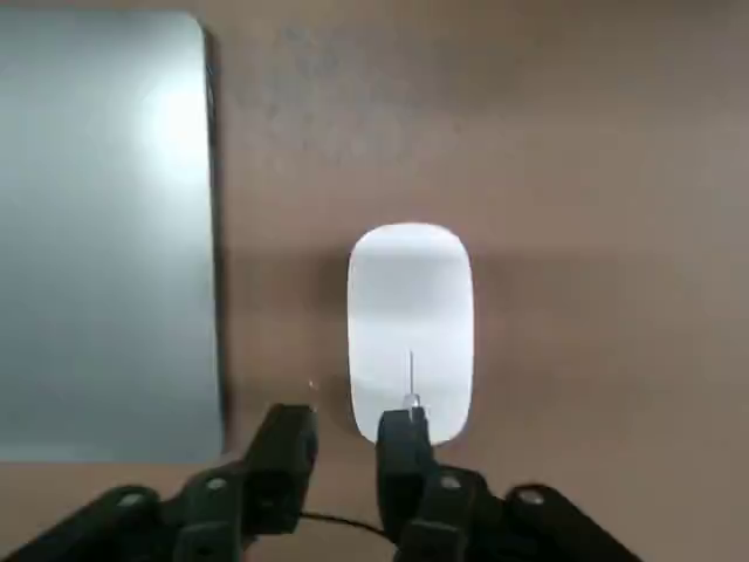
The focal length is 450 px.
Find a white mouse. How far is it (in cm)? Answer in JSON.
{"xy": [410, 269], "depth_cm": 21.5}
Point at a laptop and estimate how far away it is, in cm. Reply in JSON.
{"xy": [110, 342], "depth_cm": 21.9}
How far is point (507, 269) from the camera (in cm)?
22.6
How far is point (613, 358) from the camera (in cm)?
23.6
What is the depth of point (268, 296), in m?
0.225
